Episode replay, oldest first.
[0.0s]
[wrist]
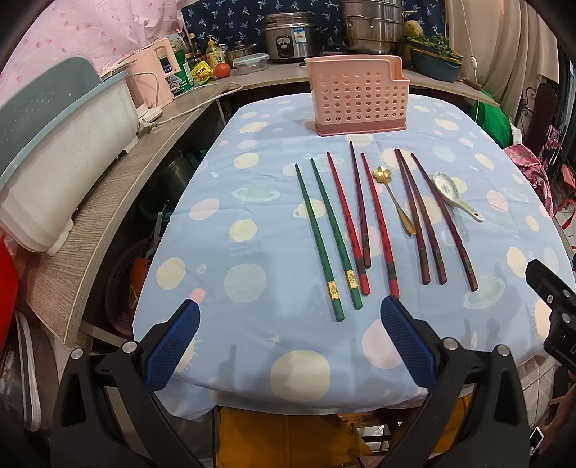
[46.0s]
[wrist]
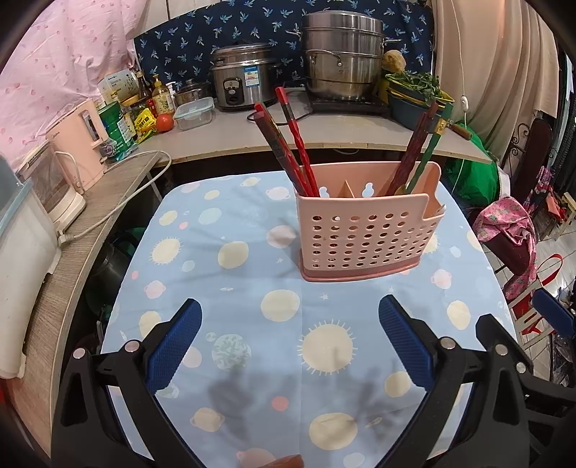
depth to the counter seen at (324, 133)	0.547 m
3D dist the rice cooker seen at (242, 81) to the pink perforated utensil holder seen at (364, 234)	0.697 m
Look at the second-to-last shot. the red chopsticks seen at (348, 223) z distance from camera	0.250 m
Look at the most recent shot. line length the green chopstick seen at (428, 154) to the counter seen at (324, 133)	0.408 m
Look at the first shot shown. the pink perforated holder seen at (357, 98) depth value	0.318 m
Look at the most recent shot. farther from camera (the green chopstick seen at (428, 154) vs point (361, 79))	point (361, 79)
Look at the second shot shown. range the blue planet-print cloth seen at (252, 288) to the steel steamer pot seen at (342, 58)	0.665 m
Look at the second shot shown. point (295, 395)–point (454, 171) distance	0.934 m
